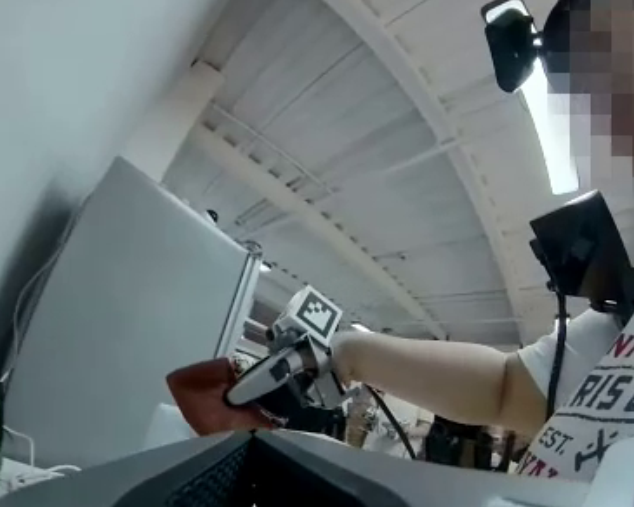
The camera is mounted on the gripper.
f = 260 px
The camera sees the spot at <224, 132> at a depth of 2.17 m.
The camera depth at the cloth at <197, 395> is 0.25 m.
Relative to the camera, the spot at <158, 481> sits at a depth of 0.04 m.
Comparing the spot at <487, 256> and the spot at <299, 247>, the more distant object is the spot at <299, 247>.
The z-distance from the camera to the spot at <77, 165> is 0.57 m.
The distance from the camera to the spot at <51, 124> is 0.33 m.
The spot at <308, 160> lies at roughly 2.36 m from the camera.
